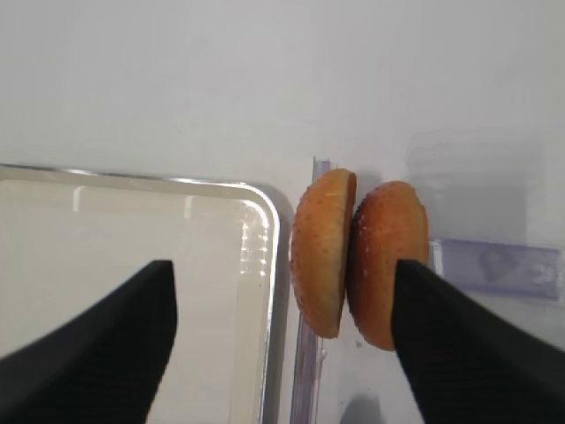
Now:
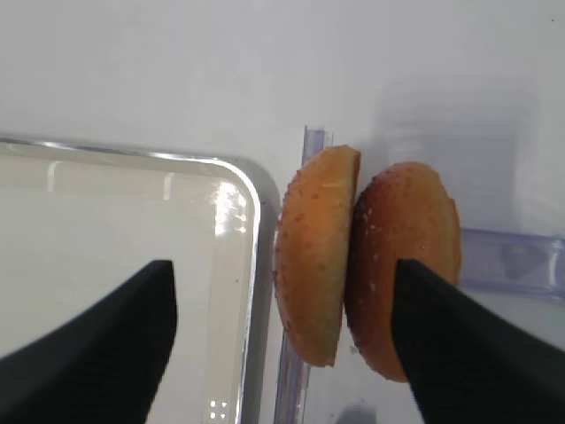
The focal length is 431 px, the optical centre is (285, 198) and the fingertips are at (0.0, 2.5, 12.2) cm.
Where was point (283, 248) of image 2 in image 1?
[297, 240]
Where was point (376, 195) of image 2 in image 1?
[367, 205]
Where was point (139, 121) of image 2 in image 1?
[177, 155]
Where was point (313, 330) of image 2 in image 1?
[319, 300]
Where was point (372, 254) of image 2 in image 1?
[364, 247]
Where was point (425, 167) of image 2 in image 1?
[405, 184]
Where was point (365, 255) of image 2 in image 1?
[359, 250]
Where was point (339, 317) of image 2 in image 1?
[340, 295]
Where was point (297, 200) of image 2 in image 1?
[307, 206]
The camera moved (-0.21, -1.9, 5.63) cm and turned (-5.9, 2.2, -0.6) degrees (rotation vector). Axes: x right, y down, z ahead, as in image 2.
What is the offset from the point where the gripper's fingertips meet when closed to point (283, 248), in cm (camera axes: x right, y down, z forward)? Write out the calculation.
Match in image 1: (297, 240)
Lens distortion: small
Without the rotation = (297, 240) rotated by (5.9, -2.2, 0.6) degrees = (280, 196)
Shift in y = 196 - 248 = -52 px
Pixels from centre = 196 - 198 = -2 px
Depth = (focal length * move down - pixels from centre * move ahead) / shift = (431 * (-1.9) - (-2) * 5.63) / (-52) = (-818.9 - (-11.26)) / (-52) = -807.64 / (-52) = 15.5 cm
Right of the camera = (x - centre x) * depth / focal length = (283 - 285) * 15.5 / 431 = -0.1 cm
Down from the camera = (y - centre y) * depth / focal length = (248 - 198) * 15.5 / 431 = 1.8 cm
From the fingertips = (right, down, depth) - fingertips = (-0.1, 1.8, 15.5) - (0.0, 2.5, 12.2) = (-0.1, -0.7, 3.3) cm
Would the fingertips close on that exact spot? no
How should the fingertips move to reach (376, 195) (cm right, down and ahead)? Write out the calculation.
Match in image 1: (367, 205)
Lens distortion: small
Without the rotation = (367, 205) rotated by (5.9, -2.2, 0.6) degrees = (350, 161)
Shift in y = 161 - 195 = -34 px
Pixels from centre = 161 - 198 = -37 px
Depth = (focal length * move down - pixels from centre * move ahead) / shift = (431 * (-1.9) - (-37) * 5.63) / (-34) = (-818.9 - (-208.31)) / (-34) = -610.59 / (-34) = 18.0 cm
Right of the camera = (x - centre x) * depth / focal length = (376 - 285) * 18.0 / 431 = 3.8 cm
Down from the camera = (y - centre y) * depth / focal length = (195 - 198) * 18.0 / 431 = -0.1 cm
From the fingertips = (right, down, depth) - fingertips = (3.8, -0.1, 18.0) - (0.0, 2.5, 12.2) = (3.8, -2.6, 5.8) cm
Would the fingertips close on that exact spot? no
